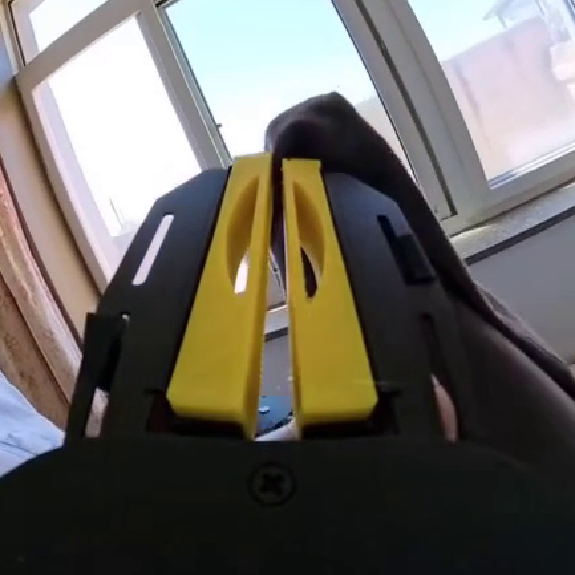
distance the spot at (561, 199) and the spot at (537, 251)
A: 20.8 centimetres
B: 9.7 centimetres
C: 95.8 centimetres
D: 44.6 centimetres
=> A
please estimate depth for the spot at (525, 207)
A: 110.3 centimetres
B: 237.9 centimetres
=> A
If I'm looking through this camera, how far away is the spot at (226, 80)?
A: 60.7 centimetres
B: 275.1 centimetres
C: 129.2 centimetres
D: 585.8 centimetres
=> C
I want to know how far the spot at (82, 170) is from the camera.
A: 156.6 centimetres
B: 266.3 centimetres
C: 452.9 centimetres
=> A
